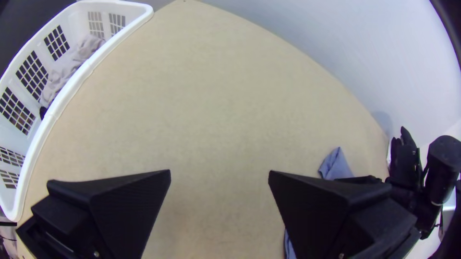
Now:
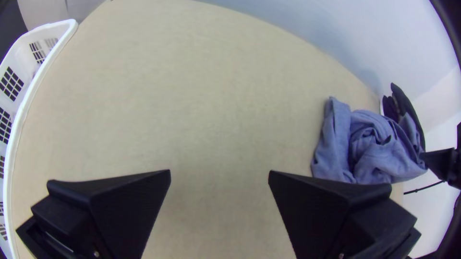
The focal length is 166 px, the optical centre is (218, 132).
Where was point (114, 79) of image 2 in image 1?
[197, 71]
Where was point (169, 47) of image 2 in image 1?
[241, 60]
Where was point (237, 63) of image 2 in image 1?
[288, 86]
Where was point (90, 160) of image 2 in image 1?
[169, 129]
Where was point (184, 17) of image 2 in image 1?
[250, 38]
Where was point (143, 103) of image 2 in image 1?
[222, 97]
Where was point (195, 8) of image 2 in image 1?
[258, 32]
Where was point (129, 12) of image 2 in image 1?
[204, 18]
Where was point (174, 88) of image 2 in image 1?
[246, 93]
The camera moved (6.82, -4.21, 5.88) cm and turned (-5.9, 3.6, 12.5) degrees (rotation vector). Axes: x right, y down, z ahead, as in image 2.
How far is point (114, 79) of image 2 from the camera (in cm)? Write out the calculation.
Same point in image 1: (197, 71)
Lens distortion: too large to triangulate
Estimated depth ≈ 18.6 cm
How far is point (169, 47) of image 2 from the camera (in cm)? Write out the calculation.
Same point in image 1: (241, 60)
Lens distortion: too large to triangulate
Estimated depth ≈ 22.6 cm
